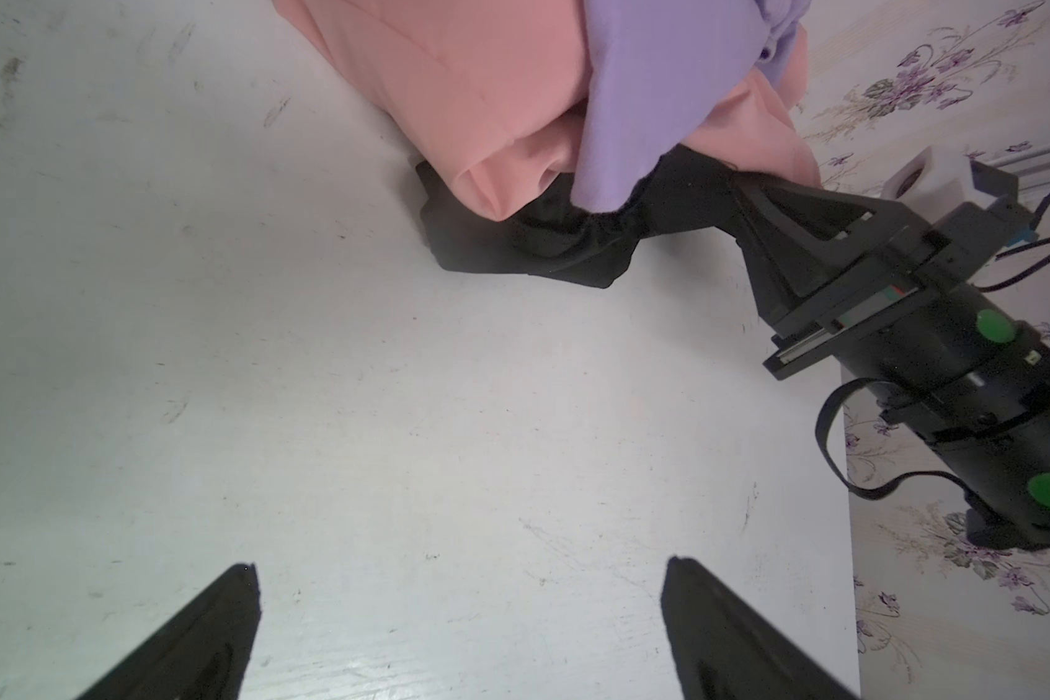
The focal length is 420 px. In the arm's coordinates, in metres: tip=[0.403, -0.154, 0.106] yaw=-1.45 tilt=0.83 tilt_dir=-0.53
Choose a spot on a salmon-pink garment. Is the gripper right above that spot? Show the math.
Salmon-pink garment: at (466, 55)
Going straight down, the gripper lands at: (331, 512)
Error right in the image ≈ 0.016 m
Error up in the image ≈ 0.150 m
Image right, in the arm's axes = (cos(yaw), sin(yaw)) = (cos(-1.45), sin(-1.45)) = (0.121, -0.993)
Image up, in the arm's axes = (-sin(yaw), cos(yaw)) = (0.993, 0.121)
Move = error right × image right + error up × image up = 0.016 × (0.121, -0.993) + 0.150 × (0.993, 0.121) = (0.151, 0.002) m
New position = tip + move = (0.403, -0.154) + (0.151, 0.002) = (0.554, -0.152) m
Distance to move = √(0.151² + 0.002²) = 0.151 m
Lined up (within 0.02 m)? 0.151 ≥ 0.02, so no
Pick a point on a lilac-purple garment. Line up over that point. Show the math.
Lilac-purple garment: at (681, 37)
Going straight down, the gripper lands at: (331, 512)
Error right in the image ≈ 0.105 m
Error up in the image ≈ 0.181 m
Image right, in the arm's axes = (cos(yaw), sin(yaw)) = (cos(-1.45), sin(-1.45)) = (0.121, -0.993)
Image up, in the arm's axes = (-sin(yaw), cos(yaw)) = (0.993, 0.121)
Move = error right × image right + error up × image up = 0.105 × (0.121, -0.993) + 0.181 × (0.993, 0.121) = (0.192, -0.082) m
New position = tip + move = (0.403, -0.154) + (0.192, -0.082) = (0.595, -0.236) m
Distance to move = √(0.192² + (-0.082)²) = 0.209 m
Lined up to begin with (within 0.02 m)? 0.209 ≥ 0.02, so no
